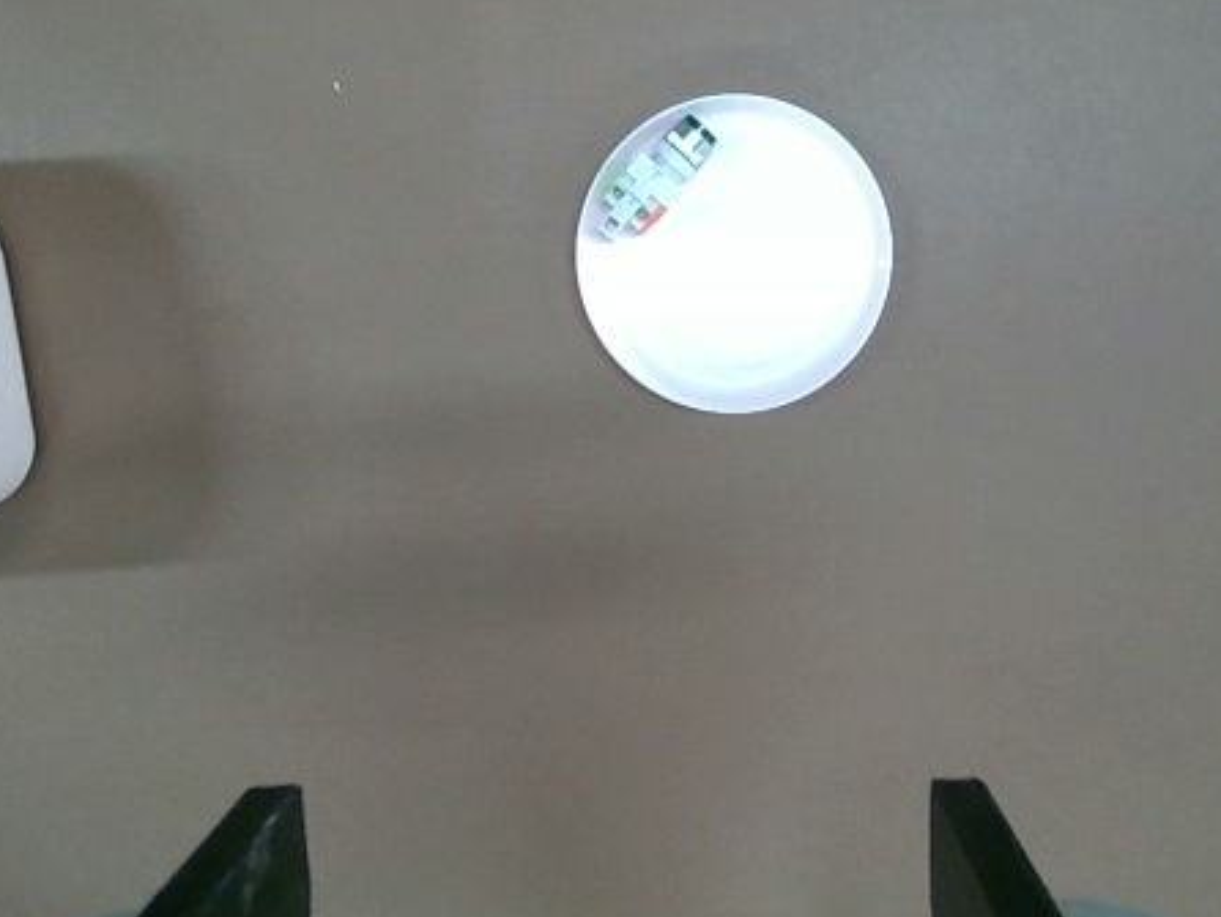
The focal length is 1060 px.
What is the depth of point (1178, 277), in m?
0.627
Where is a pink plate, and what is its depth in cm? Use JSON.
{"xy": [751, 305], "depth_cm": 63.3}
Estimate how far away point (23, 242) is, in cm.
65.1
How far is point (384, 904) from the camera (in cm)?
71.3
